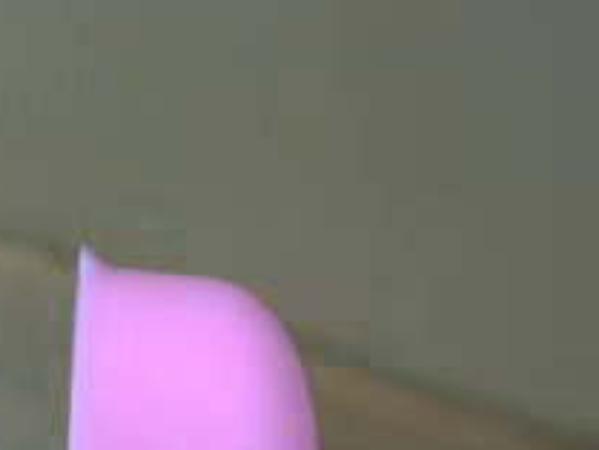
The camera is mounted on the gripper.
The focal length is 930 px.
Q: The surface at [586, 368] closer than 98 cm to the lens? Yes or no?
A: Yes
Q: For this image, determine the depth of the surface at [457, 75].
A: The surface at [457, 75] lies at roughly 40.4 cm from the camera.
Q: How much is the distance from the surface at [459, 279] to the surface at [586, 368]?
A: The real-world distance between the surface at [459, 279] and the surface at [586, 368] is approximately 7.5 cm.
